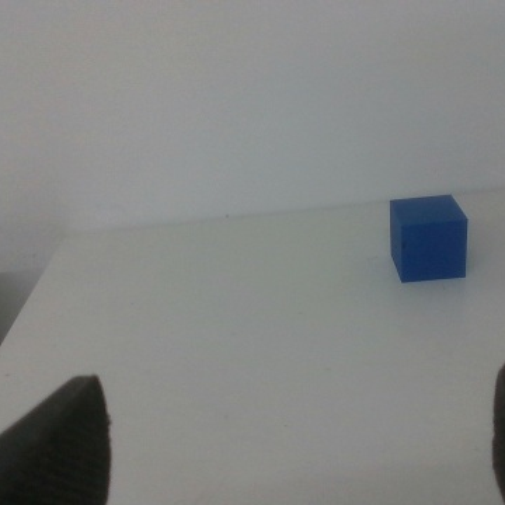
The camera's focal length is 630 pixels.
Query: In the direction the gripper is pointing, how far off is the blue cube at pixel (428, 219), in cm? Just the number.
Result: 35.3
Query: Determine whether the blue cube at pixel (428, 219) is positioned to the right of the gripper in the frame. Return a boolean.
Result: True
